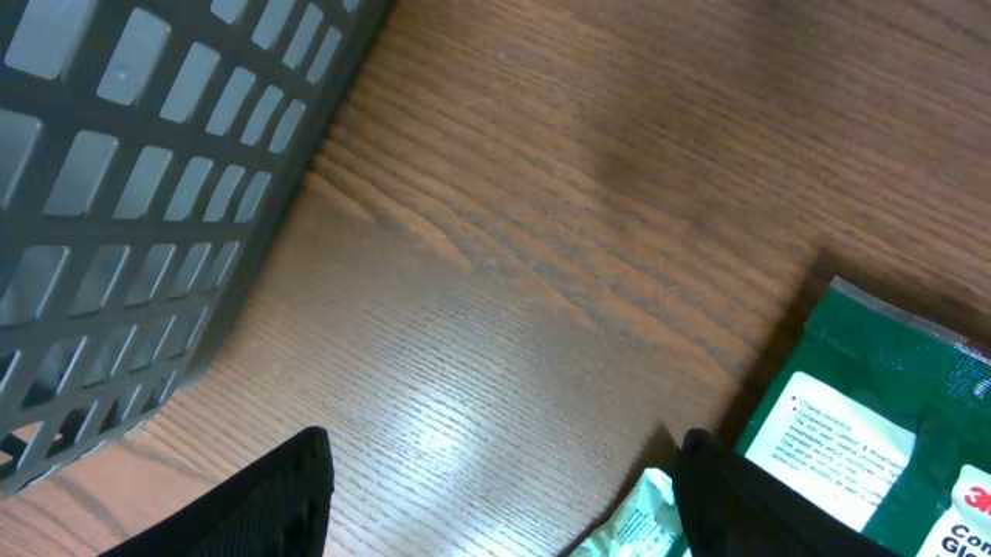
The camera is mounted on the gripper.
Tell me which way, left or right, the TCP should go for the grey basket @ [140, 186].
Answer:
left
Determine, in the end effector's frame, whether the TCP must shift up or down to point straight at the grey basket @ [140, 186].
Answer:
up
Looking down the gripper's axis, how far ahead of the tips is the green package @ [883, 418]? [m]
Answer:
roughly 0.090 m
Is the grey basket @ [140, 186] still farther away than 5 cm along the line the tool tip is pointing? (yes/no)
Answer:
yes
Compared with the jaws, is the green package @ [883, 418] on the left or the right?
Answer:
right
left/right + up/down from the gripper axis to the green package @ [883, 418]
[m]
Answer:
right by 0.161 m / down by 0.071 m
